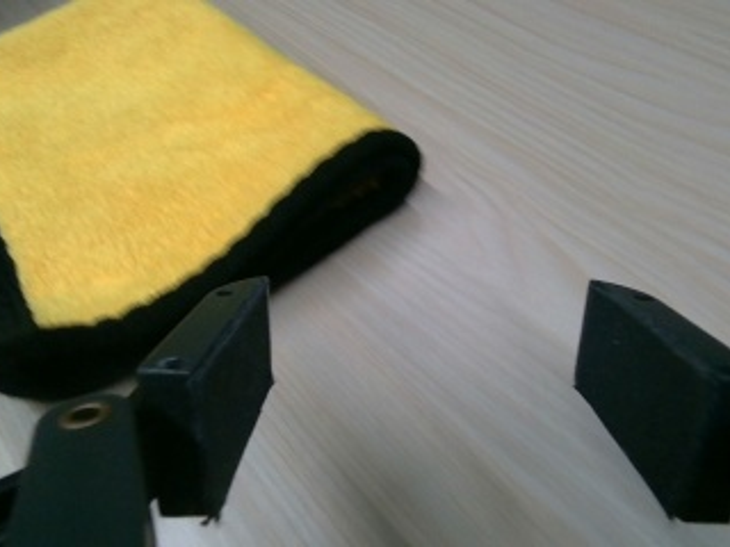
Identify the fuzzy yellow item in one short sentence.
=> It is a folded cloth with a black border.
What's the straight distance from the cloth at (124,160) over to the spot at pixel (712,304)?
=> 21.6 centimeters.
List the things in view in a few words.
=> Yellow and black cloth, black gripper fingers, pale tabletop
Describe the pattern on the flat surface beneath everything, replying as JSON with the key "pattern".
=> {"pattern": "wood grain"}
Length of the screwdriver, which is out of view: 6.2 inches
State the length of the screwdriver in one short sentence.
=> The screwdriver is 6.2 inches long.
